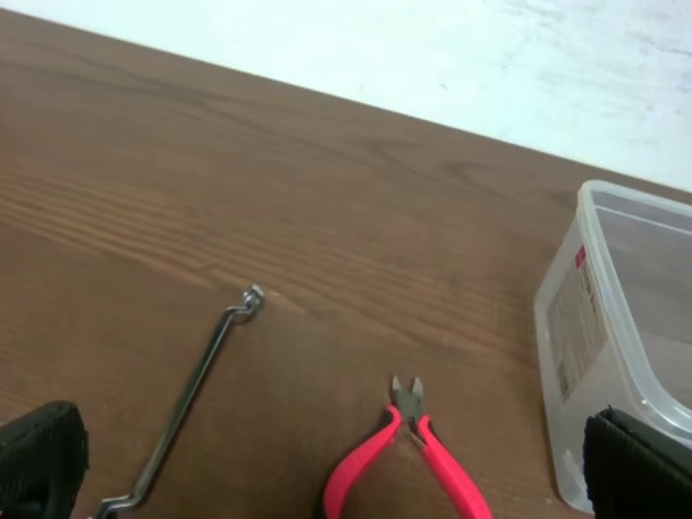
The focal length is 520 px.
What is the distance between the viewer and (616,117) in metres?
0.555

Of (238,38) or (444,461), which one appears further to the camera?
(238,38)

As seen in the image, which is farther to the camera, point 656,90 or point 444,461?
point 656,90

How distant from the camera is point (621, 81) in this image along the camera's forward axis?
53.0cm

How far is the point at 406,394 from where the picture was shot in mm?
291

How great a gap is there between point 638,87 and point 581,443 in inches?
17.04

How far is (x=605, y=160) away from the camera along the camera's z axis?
587 mm

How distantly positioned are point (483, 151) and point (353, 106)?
155 mm

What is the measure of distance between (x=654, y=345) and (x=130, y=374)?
0.353 m

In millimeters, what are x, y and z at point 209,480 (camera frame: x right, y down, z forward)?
(-63, 103, 239)

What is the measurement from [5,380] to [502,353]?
0.286 m

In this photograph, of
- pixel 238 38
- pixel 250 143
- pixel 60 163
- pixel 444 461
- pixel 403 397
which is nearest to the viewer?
pixel 444 461

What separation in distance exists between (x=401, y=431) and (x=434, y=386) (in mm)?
39

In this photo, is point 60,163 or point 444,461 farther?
point 60,163

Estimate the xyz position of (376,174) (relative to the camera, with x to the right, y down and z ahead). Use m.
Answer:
(0.028, -0.079, 0.482)

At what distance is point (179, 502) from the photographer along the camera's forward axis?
0.228 m

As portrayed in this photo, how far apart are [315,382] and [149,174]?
0.230 metres

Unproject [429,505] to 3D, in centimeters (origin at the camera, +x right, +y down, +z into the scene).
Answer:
(4.1, 12.0, 25.1)

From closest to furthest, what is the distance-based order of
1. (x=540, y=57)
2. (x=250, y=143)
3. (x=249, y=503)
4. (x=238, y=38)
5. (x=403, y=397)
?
(x=249, y=503) < (x=403, y=397) < (x=250, y=143) < (x=540, y=57) < (x=238, y=38)

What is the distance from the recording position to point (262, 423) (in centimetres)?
26.6

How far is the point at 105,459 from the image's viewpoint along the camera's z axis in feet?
0.772

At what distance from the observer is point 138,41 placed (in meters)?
0.601

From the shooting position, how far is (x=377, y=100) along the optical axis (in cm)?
59.2
